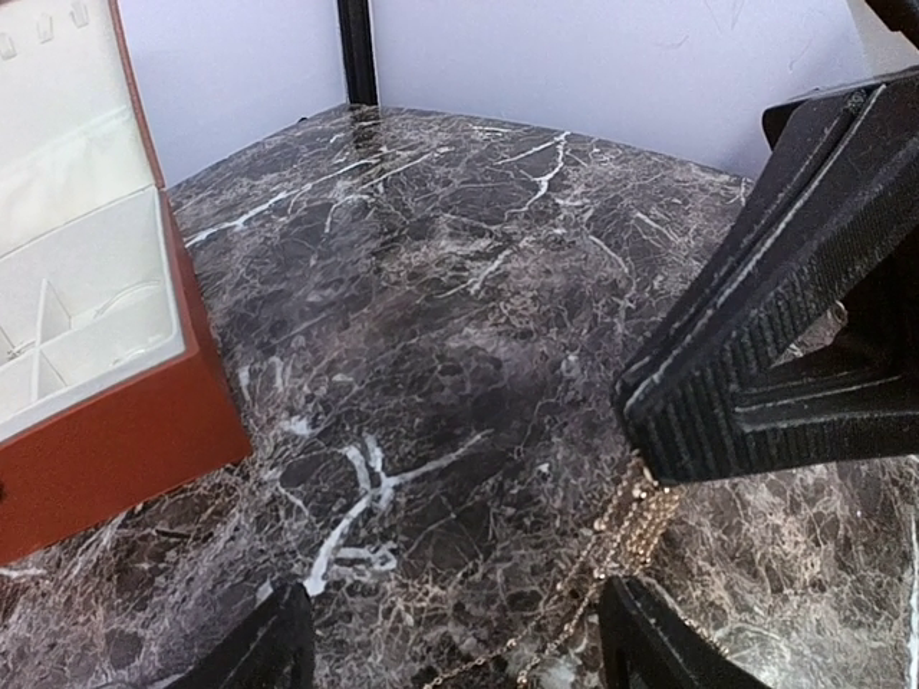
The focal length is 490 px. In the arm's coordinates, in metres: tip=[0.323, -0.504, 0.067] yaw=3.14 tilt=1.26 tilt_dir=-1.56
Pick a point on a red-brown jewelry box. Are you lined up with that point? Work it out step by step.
Red-brown jewelry box: at (119, 412)
Going straight down, the gripper lands at: (465, 658)
Offset right in the picture: about -0.113 m
Offset up in the picture: about 0.057 m
Picture right, in the arm's axes = (cos(yaw), sin(yaw)) = (cos(3.14), sin(3.14)) = (-1.000, 0.002)
Picture up, in the arm's axes = (-sin(yaw), cos(yaw)) = (-0.002, -1.000)
Move = offset right * picture right + offset up * picture up = -0.113 * (-1.000, 0.002) + 0.057 * (-0.002, -1.000) = (0.113, -0.057) m
Target = tip + move = (0.323, -0.504) + (0.113, -0.057) = (0.436, -0.561) m
Length of the move = sqrt(0.113^2 + (-0.057)^2) = 0.127 m
Lined up (within 0.02 m)? 0.127 >= 0.02, so no
